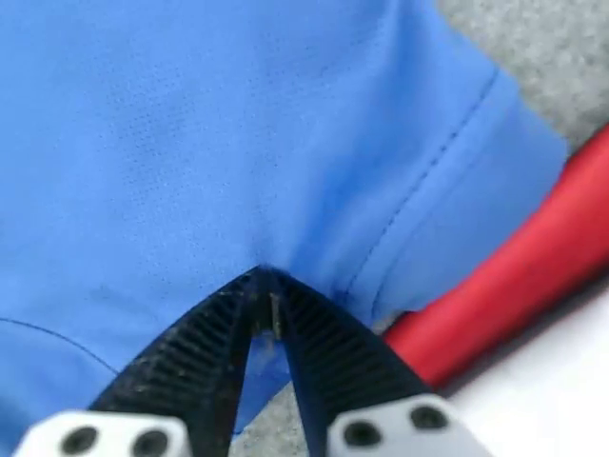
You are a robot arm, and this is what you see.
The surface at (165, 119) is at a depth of 11.2 centimeters.
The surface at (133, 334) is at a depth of 13.3 centimeters.
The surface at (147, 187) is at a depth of 11.8 centimeters.
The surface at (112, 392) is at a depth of 8.5 centimeters.
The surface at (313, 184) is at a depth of 11.6 centimeters.
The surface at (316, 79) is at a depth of 10.8 centimeters.
